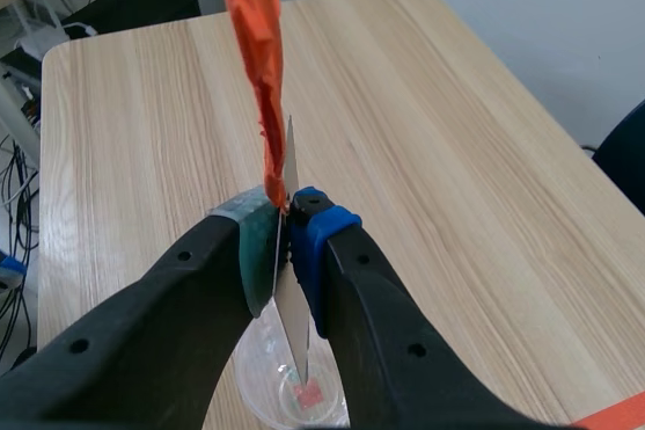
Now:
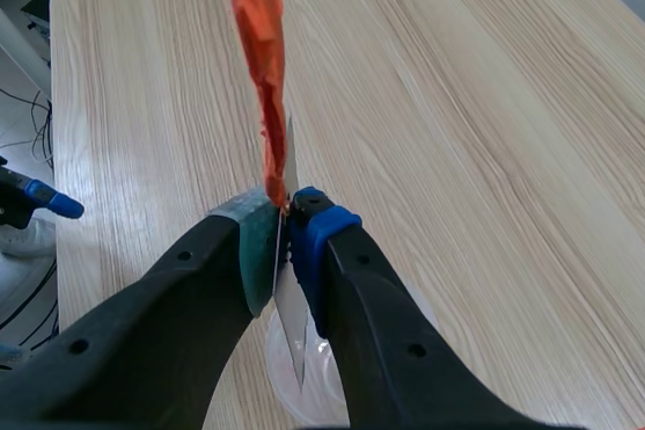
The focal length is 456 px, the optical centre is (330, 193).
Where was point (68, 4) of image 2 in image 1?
[60, 64]
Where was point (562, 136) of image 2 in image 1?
[483, 200]
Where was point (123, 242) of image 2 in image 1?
[102, 278]
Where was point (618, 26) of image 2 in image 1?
[529, 114]
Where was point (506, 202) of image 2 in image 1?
[437, 252]
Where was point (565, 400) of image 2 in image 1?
hidden
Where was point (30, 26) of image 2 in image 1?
[5, 75]
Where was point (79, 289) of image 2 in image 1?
[59, 320]
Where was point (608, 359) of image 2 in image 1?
[515, 382]
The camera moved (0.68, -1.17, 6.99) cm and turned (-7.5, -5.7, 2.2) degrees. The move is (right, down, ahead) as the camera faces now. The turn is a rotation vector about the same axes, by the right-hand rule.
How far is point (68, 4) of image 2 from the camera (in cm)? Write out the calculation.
In image 1: (60, 64)
Lens distortion: small
Without the rotation = (60, 64) rotated by (7.5, 5.7, -2.2) degrees = (102, 15)
Shift in x = 102 − 68 = 34 px
Pixels from centre = 102 − 330 = -228 px
Depth = (focal length × move right − pixels from centre × move ahead) / shift = (456 × 0.68 − (-228) × 6.99) / 34 = (310.08 − (-1593.72)) / 34 = 1903.8 / 34 = 56.0 cm
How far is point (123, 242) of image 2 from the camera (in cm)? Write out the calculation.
In image 1: (102, 278)
Lens distortion: small
Without the rotation = (102, 278) rotated by (7.5, 5.7, -2.2) degrees = (161, 222)
Shift in x = 161 − 123 = 38 px
Pixels from centre = 161 − 330 = -169 px
Depth = (focal length × move right − pixels from centre × move ahead) / shift = (456 × 0.68 − (-169) × 6.99) / 38 = (310.08 − (-1181.31)) / 38 = 1491.39 / 38 = 39.2 cm
